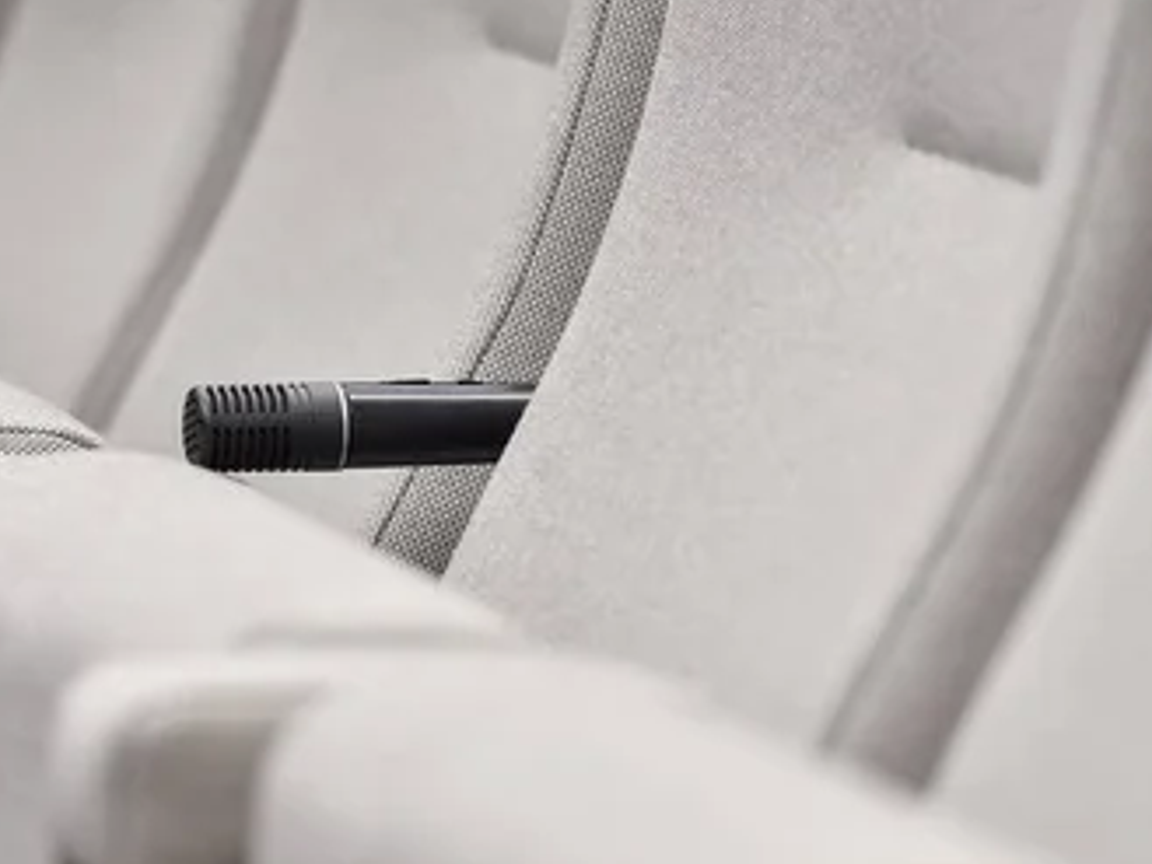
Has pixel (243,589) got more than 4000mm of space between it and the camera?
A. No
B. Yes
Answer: A. No
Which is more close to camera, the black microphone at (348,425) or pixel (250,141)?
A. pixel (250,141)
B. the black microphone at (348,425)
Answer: B. the black microphone at (348,425)
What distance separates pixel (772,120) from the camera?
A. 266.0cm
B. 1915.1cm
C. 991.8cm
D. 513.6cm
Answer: A. 266.0cm
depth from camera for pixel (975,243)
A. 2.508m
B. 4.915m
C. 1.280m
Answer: A. 2.508m
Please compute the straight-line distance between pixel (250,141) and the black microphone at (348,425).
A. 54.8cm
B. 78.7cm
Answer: B. 78.7cm
